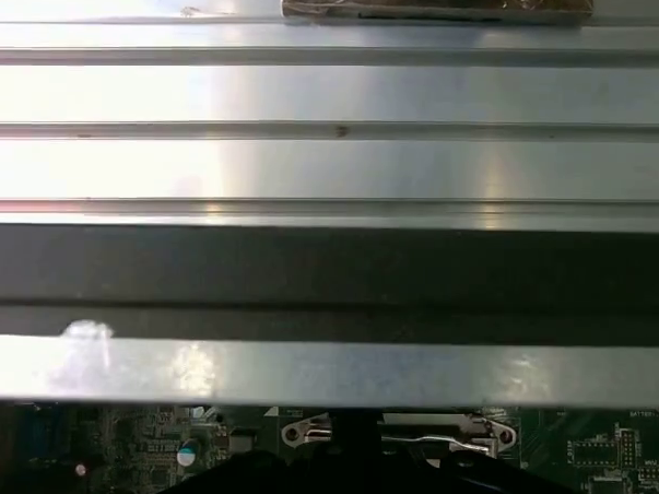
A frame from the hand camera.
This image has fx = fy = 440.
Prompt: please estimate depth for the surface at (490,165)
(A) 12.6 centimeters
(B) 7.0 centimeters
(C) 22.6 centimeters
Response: C

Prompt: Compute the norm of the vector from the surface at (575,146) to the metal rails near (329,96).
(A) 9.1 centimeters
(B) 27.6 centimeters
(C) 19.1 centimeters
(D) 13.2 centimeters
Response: D

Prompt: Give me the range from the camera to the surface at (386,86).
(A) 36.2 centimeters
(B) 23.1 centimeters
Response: B

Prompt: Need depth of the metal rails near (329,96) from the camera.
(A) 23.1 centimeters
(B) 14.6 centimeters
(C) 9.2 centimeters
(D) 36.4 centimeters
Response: A

